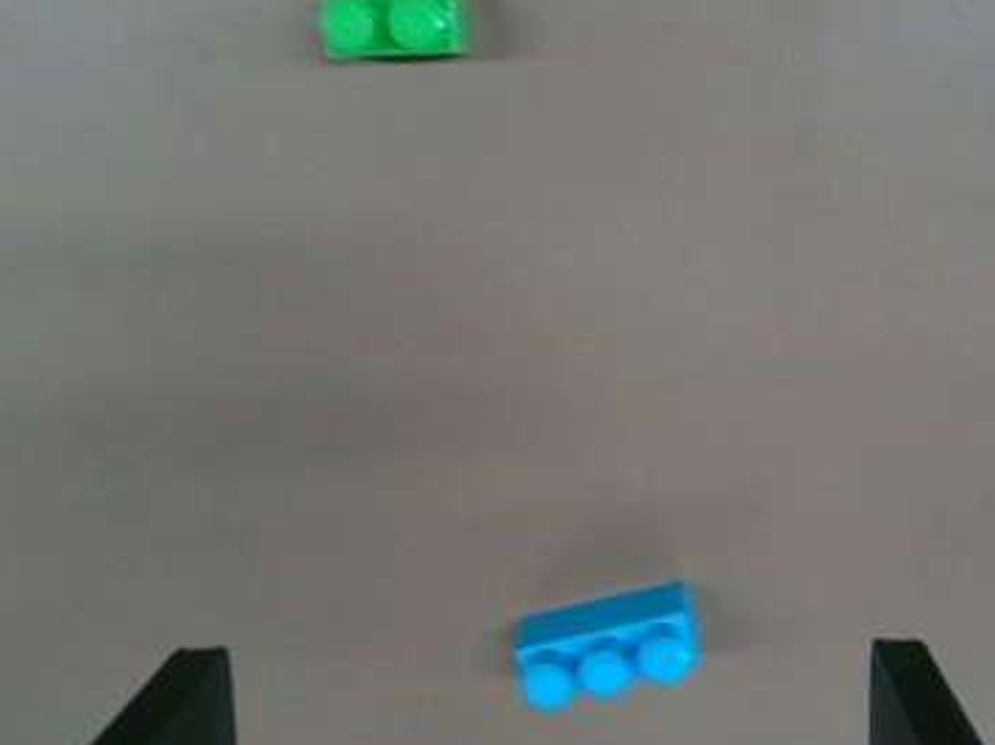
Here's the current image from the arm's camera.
If you average the pixel positions of the green brick at pixel column 368, row 23 and the blue brick at pixel column 596, row 646, is the result to the right or left of the blue brick at pixel column 596, row 646?
Left.
If pixel rows were numbered from the bottom of the photo upward, which of the blue brick at pixel column 596, row 646 or the green brick at pixel column 368, row 23 would sit on a higher-numbered row?
The green brick.
For someone standing opposite the camera and facing it, is the green brick at pixel column 368, row 23 to their left or right of the blue brick at pixel column 596, row 646?
Right.
